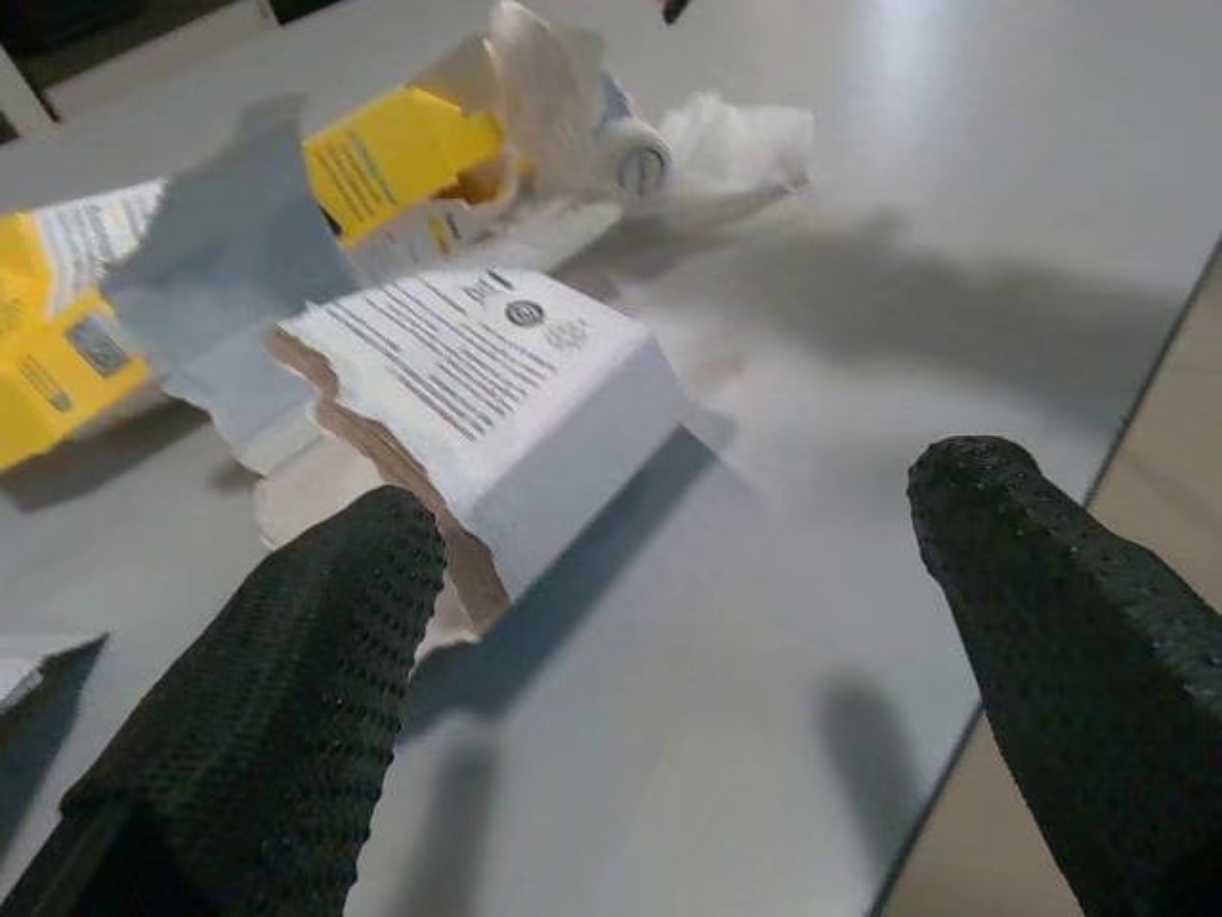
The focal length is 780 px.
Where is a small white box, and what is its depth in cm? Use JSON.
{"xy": [485, 394], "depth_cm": 17.8}
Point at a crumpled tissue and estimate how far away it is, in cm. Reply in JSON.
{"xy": [736, 138], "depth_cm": 30.8}
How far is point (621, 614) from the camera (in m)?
0.19
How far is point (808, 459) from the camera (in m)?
0.22
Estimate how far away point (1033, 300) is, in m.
0.25
